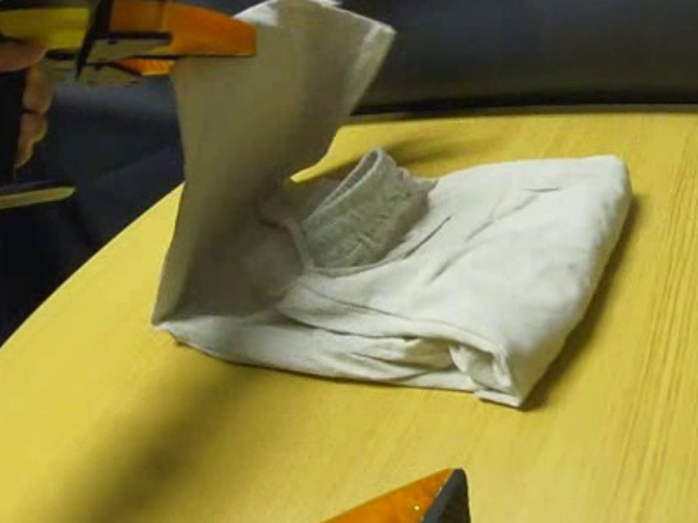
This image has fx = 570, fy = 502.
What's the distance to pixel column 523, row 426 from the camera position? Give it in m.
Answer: 0.278
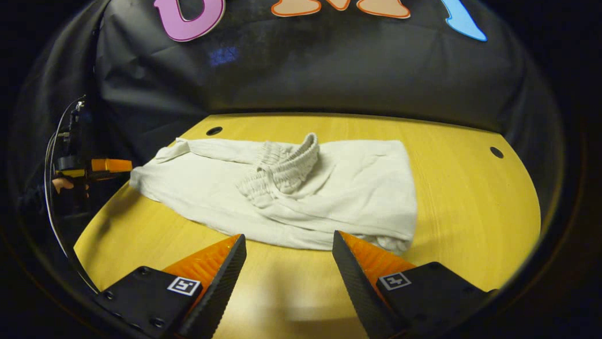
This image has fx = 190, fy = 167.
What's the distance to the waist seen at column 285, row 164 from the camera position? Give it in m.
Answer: 0.258
